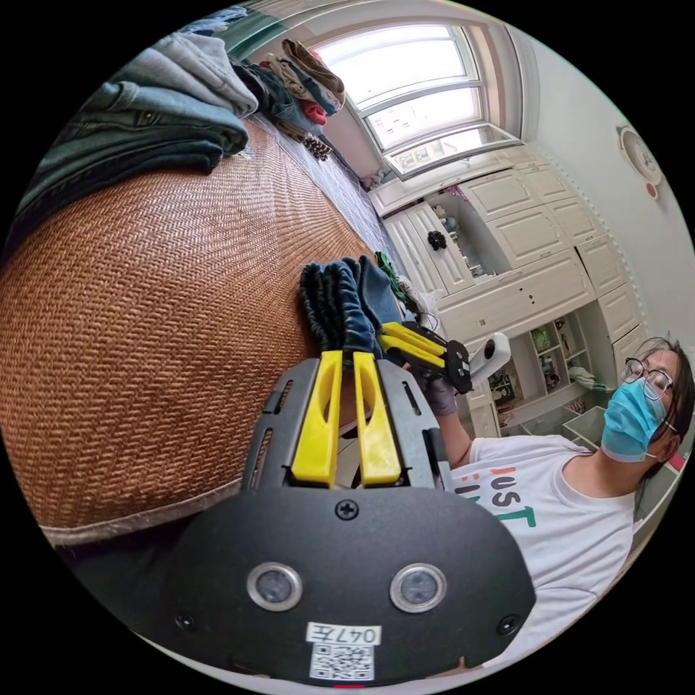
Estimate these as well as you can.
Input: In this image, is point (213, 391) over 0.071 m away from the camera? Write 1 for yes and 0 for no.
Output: 1
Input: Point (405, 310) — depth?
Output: About 1.55 m from the camera.
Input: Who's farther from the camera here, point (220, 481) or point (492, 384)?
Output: The farther one is point (492, 384).
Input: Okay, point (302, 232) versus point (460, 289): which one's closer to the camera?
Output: The closer one is point (302, 232).
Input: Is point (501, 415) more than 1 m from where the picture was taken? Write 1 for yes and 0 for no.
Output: 1
